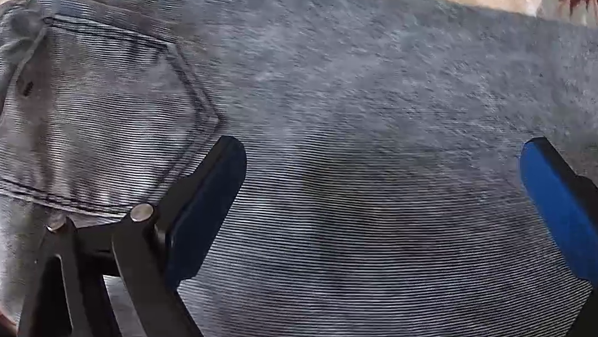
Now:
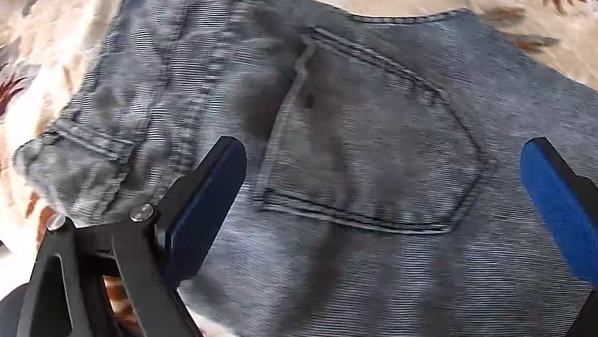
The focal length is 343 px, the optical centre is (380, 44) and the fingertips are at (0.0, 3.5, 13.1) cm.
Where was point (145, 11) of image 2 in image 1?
out of view
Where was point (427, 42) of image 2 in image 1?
out of view
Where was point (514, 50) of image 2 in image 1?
out of view
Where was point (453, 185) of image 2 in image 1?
[155, 158]
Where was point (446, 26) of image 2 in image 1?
out of view
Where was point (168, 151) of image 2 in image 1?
out of view
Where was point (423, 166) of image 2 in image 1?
[124, 137]
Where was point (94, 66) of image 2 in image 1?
out of view
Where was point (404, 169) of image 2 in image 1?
[104, 143]
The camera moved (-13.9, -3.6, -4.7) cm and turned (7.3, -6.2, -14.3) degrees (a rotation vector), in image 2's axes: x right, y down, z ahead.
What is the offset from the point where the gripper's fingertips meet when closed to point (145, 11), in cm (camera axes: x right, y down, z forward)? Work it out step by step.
In image 1: out of view, so can't triangulate
Depth: about 19.1 cm
Right of the camera: about -15.8 cm
Down from the camera: about -2.2 cm
Offset = (right, down, depth) - fingertips = (-15.8, -2.2, 19.1) - (0.0, 3.5, 13.1) = (-15.8, -5.7, 6.0) cm
Would closing now pinch that exact spot? no
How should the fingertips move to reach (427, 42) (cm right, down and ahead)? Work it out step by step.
In image 1: out of view, so can't triangulate
Depth: about 25.6 cm
Right of the camera = (x - centre x) * depth / focal length = (427 - 380) * 25.6 / 343 = 3.5 cm
Down from the camera = (y - centre y) * depth / focal length = (42 - 44) * 25.6 / 343 = -0.1 cm
Offset = (right, down, depth) - fingertips = (3.5, -0.1, 25.6) - (0.0, 3.5, 13.1) = (3.5, -3.6, 12.5) cm
Would closing now pinch that exact spot? no
